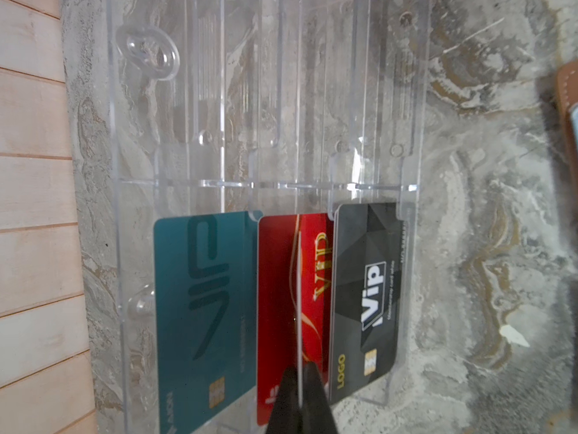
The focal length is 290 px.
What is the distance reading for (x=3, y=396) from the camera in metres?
0.296

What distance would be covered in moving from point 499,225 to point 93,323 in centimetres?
36.7

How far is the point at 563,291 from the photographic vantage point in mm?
127

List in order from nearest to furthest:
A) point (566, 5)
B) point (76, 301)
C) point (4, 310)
point (566, 5), point (4, 310), point (76, 301)

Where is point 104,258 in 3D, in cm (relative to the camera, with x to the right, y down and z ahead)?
(-17.9, 3.8, 29.2)

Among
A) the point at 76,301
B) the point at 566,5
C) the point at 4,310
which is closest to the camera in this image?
the point at 566,5

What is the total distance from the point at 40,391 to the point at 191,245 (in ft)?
1.128

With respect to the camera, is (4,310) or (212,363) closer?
(212,363)

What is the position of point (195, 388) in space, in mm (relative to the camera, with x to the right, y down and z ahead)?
(-40, 68, 126)

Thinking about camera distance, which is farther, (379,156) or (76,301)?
(76,301)

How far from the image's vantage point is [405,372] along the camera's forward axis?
16.4 cm

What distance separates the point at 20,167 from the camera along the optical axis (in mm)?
304

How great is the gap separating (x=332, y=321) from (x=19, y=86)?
37.7 cm

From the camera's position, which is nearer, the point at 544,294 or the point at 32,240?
the point at 544,294

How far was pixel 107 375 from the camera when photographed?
31.0 cm

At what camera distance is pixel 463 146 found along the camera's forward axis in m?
0.140

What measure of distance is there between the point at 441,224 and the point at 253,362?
11.7cm

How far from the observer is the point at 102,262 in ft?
0.965

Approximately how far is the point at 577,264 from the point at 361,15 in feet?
0.508

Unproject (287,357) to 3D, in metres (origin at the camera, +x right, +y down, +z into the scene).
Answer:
(0.000, 0.059, 0.130)

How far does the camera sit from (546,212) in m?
0.127

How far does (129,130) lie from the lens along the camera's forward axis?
257mm

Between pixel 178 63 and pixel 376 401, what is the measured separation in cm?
25.8
